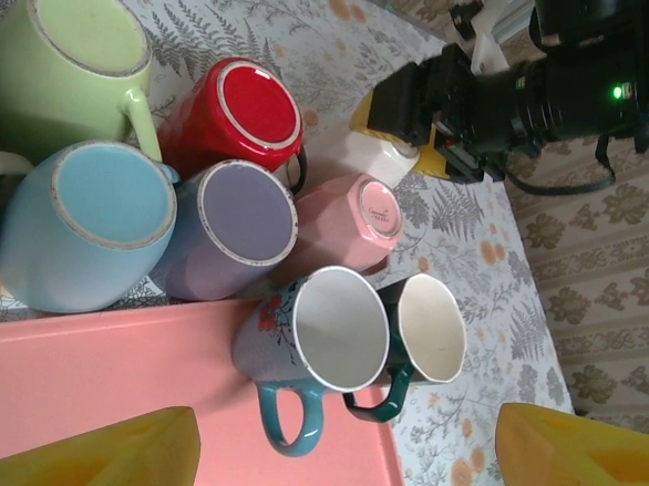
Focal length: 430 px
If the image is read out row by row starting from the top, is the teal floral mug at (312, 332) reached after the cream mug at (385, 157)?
Yes.
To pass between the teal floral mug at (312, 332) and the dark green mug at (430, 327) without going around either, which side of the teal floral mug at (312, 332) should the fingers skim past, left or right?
Right.
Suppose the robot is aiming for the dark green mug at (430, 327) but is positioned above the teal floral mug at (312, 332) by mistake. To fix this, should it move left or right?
Right.
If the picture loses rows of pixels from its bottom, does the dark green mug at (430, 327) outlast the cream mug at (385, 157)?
No.
